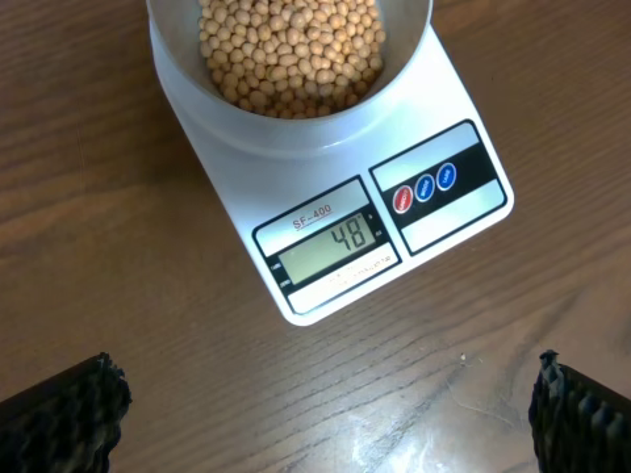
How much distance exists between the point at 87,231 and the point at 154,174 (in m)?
0.050

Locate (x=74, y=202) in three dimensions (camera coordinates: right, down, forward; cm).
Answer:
(-13.8, -1.9, 24.9)

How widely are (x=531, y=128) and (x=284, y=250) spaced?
175 mm

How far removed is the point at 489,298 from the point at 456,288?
0.022 meters

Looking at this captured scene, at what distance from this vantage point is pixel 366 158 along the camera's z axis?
0.236 meters

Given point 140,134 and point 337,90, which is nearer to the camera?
point 337,90

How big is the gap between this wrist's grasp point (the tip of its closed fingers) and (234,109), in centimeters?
12.0

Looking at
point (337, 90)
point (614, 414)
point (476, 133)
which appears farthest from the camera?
point (476, 133)

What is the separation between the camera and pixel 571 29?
0.887 ft

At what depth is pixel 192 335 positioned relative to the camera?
24.8cm

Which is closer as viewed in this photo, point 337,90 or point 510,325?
point 337,90

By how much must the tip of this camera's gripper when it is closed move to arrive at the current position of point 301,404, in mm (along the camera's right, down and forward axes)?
(-11, 64, 154)

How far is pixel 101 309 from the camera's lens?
24.7 centimetres

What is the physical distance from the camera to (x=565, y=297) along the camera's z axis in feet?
0.854

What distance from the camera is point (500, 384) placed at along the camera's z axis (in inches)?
10.05

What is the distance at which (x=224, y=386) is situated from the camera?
24.8 cm

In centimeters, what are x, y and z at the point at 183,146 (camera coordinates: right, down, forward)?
(-7.7, -5.3, 25.4)

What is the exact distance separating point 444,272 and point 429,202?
46 mm

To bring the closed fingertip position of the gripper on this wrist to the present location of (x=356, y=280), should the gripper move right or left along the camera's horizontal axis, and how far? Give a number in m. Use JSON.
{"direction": "right", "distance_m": 0.021}

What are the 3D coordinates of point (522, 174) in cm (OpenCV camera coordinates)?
(13.1, -3.9, 26.3)

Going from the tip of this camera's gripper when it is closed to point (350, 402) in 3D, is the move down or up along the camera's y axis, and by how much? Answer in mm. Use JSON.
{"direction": "down", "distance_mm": 64}

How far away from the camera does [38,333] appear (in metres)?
0.244

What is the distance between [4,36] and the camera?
253mm

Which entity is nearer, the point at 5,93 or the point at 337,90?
the point at 337,90

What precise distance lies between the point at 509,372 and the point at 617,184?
14.0 centimetres

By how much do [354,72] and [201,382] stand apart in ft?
0.621

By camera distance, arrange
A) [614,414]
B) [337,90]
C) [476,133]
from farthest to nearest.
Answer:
[476,133], [337,90], [614,414]
